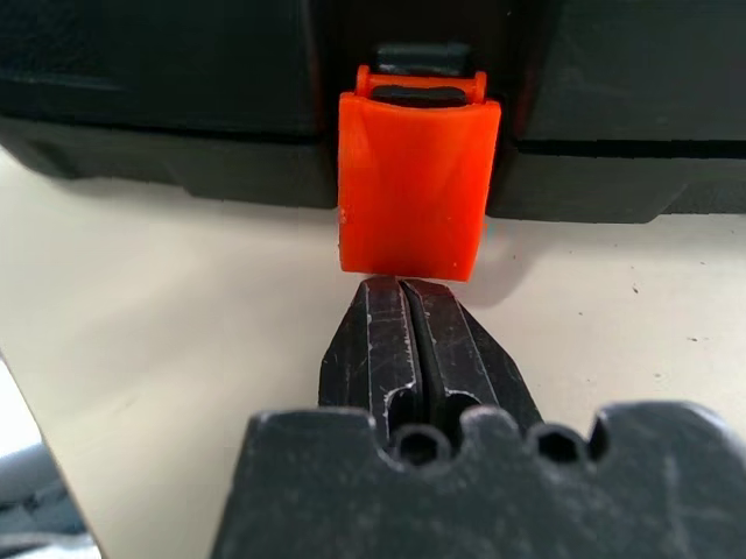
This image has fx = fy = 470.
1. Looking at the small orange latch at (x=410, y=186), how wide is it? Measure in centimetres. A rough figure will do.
3 centimetres
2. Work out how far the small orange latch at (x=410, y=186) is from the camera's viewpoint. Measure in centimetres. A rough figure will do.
8 centimetres
